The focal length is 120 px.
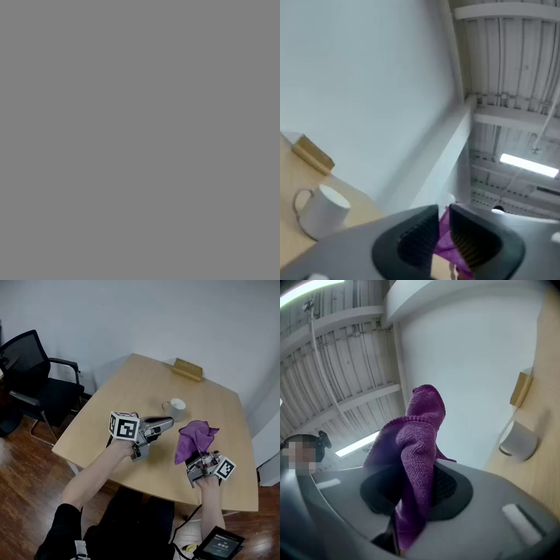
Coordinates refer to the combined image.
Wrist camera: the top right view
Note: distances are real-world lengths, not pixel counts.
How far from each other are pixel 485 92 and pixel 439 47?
995mm

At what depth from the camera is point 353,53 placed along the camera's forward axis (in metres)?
0.57

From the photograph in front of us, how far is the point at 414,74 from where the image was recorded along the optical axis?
3.112 feet

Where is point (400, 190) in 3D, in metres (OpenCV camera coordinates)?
(-0.191, 0.465, 1.019)

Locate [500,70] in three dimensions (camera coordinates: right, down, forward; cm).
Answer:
(103.6, -96.6, 121.3)

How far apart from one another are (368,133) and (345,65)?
1.441ft

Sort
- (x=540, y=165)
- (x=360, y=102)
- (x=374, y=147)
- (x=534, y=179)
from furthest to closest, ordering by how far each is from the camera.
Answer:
(x=534, y=179) > (x=540, y=165) > (x=374, y=147) > (x=360, y=102)

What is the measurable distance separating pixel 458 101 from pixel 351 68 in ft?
4.67

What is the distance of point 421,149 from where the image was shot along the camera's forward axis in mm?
1236

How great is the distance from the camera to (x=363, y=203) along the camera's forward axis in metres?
0.55

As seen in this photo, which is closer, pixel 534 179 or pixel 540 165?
pixel 540 165

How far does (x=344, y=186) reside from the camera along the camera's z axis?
594 millimetres

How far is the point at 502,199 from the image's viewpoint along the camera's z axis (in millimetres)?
2954

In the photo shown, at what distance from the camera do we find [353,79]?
62.6 cm

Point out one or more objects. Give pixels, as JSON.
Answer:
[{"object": "purple cloth", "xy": [446, 244]}]

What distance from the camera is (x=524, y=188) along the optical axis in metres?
2.28

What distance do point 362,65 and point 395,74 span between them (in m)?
0.26

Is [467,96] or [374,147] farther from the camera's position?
[467,96]
